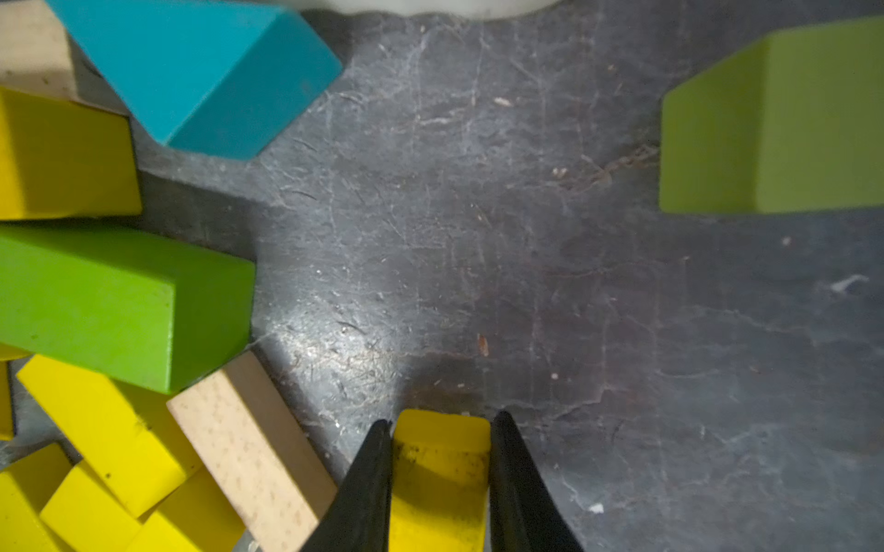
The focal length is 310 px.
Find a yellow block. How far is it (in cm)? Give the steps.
Pixel: (440, 459)
Edges: (392, 480), (488, 484)
Apparent size = sqrt((488 - 392)^2 + (484 - 480)^2) = 96 px
Actual size ≈ 2.5 cm
Distance = focal length * actual size / apparent size = 310 * 2.5 / 96 = 8.1 cm
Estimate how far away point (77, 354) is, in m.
0.08
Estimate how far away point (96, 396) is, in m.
0.10
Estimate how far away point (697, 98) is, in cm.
6.9
